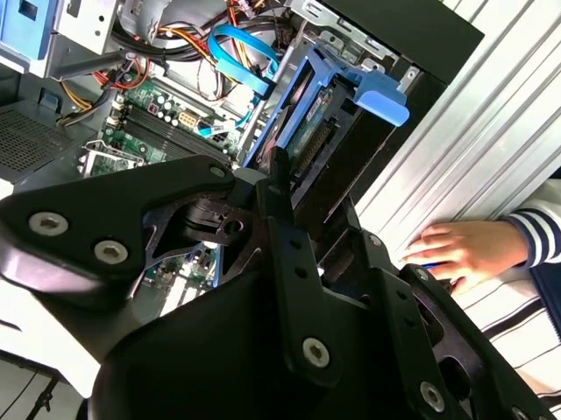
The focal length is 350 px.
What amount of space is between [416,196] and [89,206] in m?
0.451

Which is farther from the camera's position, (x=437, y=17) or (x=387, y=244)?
(x=387, y=244)

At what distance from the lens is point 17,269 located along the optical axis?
0.205ft

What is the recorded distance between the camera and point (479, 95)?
0.399 metres

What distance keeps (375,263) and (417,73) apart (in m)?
0.174

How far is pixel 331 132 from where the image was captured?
0.128 metres

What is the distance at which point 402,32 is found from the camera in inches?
8.54

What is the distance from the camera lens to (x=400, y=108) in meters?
0.115

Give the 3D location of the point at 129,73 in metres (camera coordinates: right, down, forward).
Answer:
(-0.167, -0.150, 0.383)

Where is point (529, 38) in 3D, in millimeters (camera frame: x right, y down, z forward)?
(269, -184, 369)

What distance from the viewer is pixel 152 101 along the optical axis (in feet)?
1.295

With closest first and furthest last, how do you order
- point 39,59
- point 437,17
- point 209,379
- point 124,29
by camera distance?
point 209,379, point 437,17, point 39,59, point 124,29

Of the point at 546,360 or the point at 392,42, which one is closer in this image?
the point at 392,42

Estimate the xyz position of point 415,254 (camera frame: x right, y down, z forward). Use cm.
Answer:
(18.9, 6.4, 48.2)

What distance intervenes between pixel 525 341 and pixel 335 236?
52.4 cm

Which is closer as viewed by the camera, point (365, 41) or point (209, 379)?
point (209, 379)

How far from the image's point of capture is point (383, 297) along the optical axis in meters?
0.092

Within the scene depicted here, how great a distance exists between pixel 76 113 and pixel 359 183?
32.7 centimetres

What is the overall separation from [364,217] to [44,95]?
42.9 cm

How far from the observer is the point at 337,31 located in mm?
225

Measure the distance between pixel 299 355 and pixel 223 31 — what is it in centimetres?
25.3

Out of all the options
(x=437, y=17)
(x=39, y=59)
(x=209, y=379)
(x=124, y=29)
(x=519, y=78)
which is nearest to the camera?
(x=209, y=379)

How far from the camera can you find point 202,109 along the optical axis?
1.319ft
